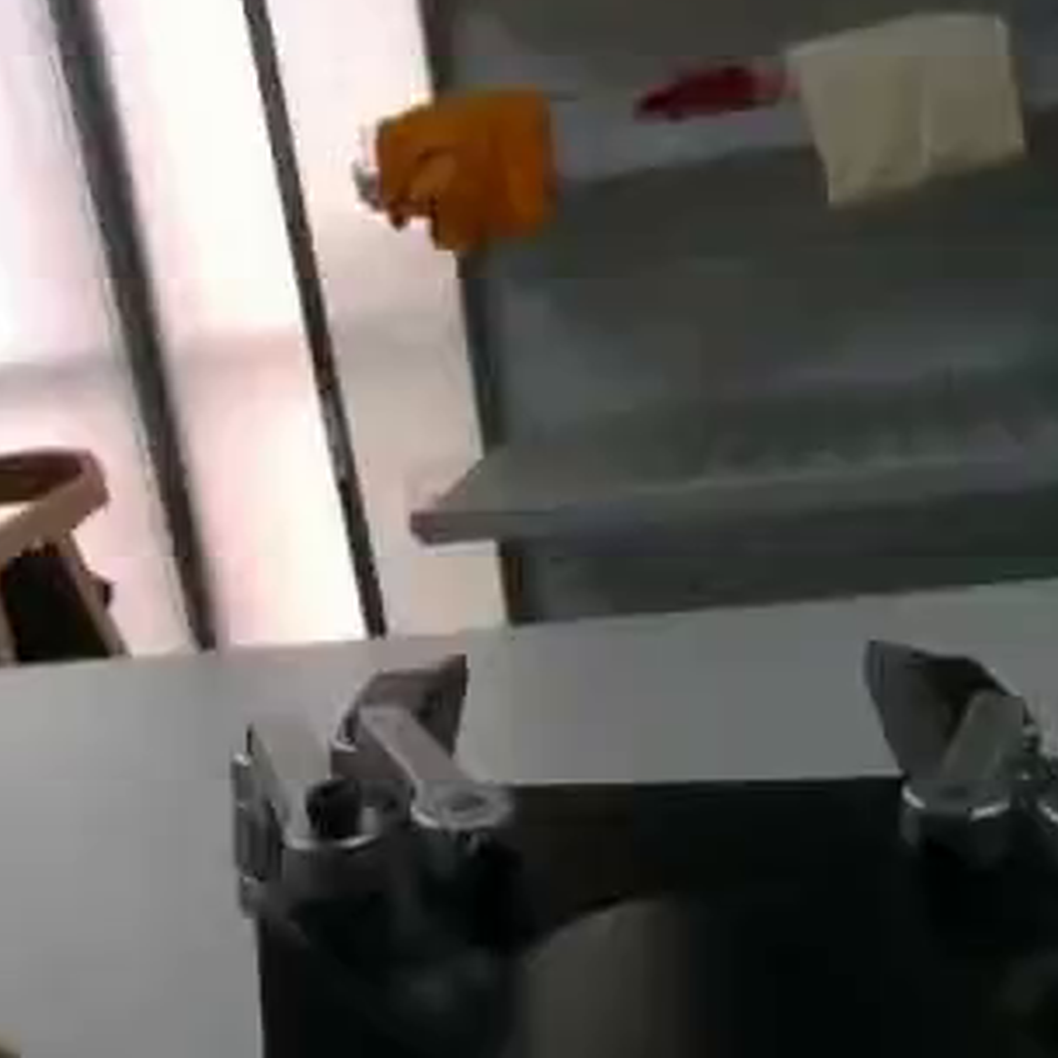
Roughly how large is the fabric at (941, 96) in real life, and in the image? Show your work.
True size ≈ 18.9 cm
Edges: (813, 129), (1016, 78)
Size in the image = √((1016 − 813)² + (129 − 78)²) = 209 px
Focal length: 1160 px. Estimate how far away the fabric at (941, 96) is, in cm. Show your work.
Distance = focal length × true size / size in the image = 1160 × 18.9 / 209 = 104.9 cm
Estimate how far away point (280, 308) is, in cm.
188.1
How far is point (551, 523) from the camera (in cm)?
120.9
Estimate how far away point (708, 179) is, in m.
1.474
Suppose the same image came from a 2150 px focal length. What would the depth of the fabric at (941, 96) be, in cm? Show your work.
Distance = focal length × true size / size in the image = 2150 × 18.9 / 209 = 194.4 cm
